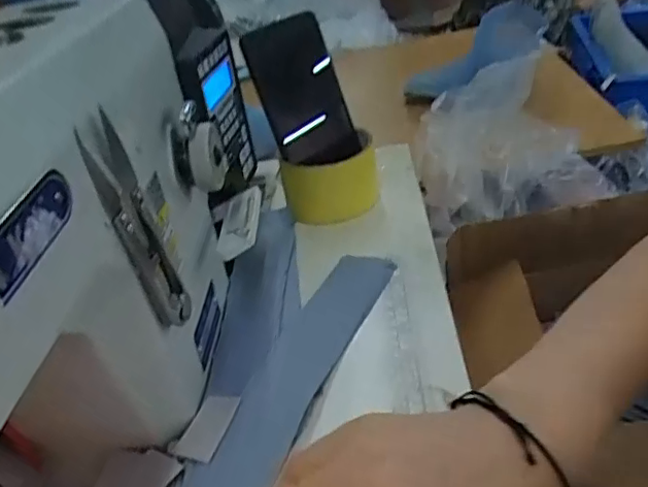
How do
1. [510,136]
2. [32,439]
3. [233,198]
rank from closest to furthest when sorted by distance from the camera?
[32,439] < [233,198] < [510,136]

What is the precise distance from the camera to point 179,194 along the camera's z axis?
13.92 inches

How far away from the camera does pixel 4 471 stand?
312 mm

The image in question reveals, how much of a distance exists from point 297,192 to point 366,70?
478 mm

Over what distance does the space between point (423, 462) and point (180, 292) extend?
15.2 cm

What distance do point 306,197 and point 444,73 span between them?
26.3cm

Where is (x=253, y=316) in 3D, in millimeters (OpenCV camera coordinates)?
(-49, 51, 424)

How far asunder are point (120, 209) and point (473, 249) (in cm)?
28.0

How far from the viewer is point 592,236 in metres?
0.45

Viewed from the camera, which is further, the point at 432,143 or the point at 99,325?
the point at 432,143

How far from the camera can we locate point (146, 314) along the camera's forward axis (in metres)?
0.30

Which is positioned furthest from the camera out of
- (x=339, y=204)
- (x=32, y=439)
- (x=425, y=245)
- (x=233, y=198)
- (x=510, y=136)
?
(x=510, y=136)

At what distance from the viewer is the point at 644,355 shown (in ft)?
0.91

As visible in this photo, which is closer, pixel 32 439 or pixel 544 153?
pixel 32 439

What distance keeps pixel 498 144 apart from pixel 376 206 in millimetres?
149

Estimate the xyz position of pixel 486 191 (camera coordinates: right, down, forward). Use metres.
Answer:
(0.159, -0.051, 0.594)

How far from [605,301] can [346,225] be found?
0.25 metres

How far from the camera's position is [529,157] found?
59.2cm

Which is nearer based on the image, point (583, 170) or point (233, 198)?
point (233, 198)

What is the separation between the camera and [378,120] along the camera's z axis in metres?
0.97

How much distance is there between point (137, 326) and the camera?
29.3 cm

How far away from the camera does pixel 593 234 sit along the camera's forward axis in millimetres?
449

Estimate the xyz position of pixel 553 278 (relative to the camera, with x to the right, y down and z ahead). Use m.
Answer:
(0.181, 0.027, 0.480)
